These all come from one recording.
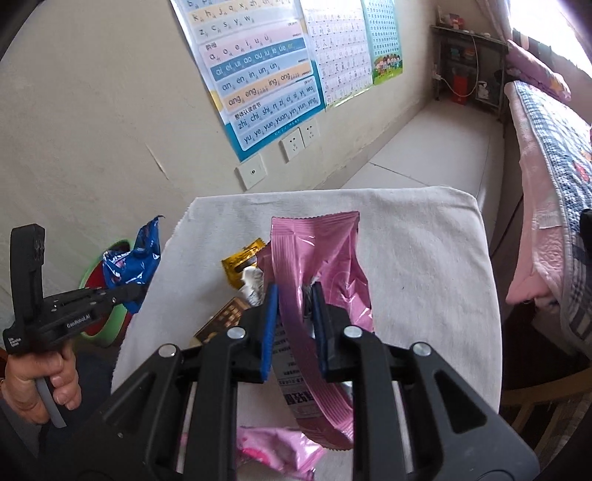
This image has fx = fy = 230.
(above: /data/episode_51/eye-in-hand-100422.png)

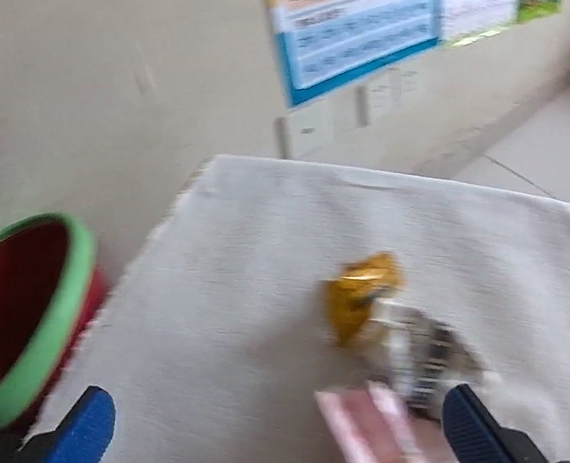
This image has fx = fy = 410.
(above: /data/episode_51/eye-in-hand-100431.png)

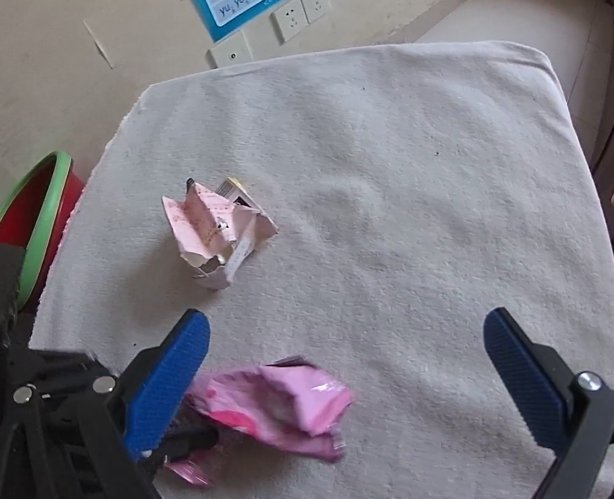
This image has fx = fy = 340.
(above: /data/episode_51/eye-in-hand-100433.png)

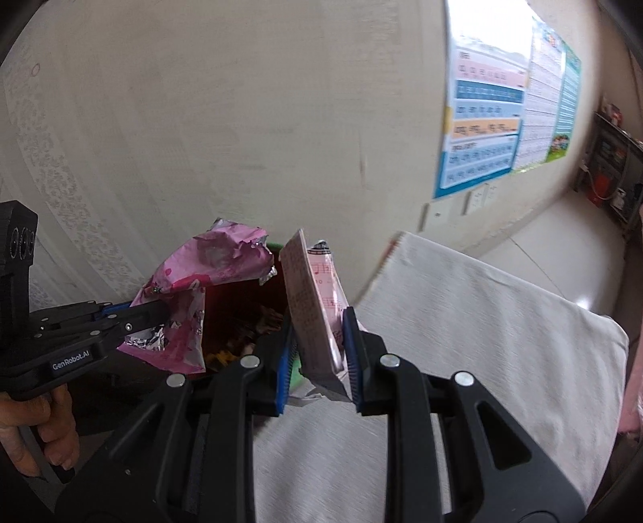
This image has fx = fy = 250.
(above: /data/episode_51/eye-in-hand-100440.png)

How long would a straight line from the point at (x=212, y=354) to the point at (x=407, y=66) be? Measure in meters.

about 0.591 metres

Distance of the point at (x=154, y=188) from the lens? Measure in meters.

about 0.285 metres

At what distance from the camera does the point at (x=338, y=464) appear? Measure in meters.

about 0.181 metres

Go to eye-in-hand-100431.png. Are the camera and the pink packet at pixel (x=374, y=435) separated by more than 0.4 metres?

nope

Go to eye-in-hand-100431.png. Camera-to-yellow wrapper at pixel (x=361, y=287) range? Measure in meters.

about 0.252 metres

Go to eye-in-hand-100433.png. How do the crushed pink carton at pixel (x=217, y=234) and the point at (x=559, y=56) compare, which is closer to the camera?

the crushed pink carton at pixel (x=217, y=234)

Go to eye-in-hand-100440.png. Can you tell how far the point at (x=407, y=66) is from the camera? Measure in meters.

about 0.296 metres

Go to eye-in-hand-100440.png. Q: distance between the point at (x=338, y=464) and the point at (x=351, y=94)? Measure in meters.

about 0.462 metres

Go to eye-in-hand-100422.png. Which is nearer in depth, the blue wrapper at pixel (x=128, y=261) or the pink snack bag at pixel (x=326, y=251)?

the pink snack bag

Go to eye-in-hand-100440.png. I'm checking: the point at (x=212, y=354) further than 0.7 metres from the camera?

nope

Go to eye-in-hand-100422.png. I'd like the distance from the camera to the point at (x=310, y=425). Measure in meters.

about 0.101 metres

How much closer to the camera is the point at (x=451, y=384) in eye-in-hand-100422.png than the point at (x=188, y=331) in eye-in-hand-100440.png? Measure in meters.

0.116 metres

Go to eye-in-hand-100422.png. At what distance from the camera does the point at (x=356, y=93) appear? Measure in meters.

about 0.826 metres

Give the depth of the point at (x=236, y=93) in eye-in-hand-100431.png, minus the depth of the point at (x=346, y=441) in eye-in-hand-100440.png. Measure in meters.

0.340 metres

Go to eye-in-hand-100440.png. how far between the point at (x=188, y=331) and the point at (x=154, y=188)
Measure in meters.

about 0.235 metres

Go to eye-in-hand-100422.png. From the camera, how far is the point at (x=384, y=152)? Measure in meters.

about 1.140 metres

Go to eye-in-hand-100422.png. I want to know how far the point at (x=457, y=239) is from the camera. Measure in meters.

about 0.257 metres

